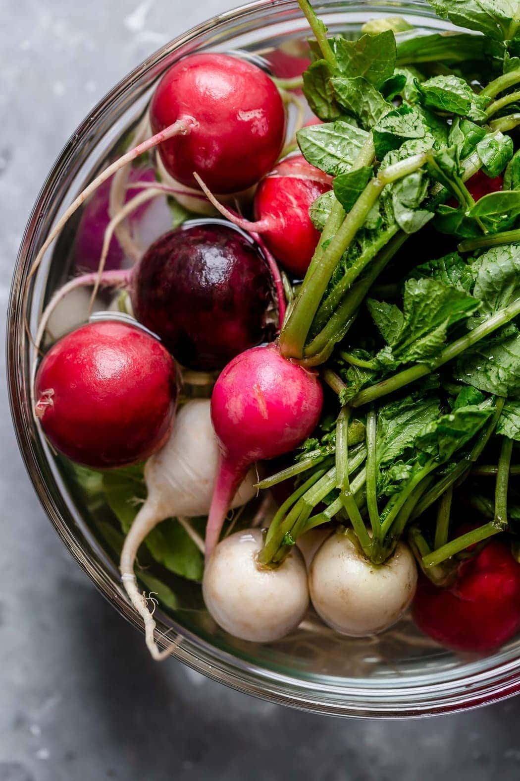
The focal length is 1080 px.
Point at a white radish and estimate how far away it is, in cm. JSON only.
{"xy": [176, 493], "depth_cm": 29.8}
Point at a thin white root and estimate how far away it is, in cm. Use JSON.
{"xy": [107, 174], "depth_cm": 27.6}
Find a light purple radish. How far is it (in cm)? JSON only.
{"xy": [257, 420], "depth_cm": 26.9}
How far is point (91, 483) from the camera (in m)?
0.313
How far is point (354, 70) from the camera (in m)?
0.268
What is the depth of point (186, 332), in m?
0.283
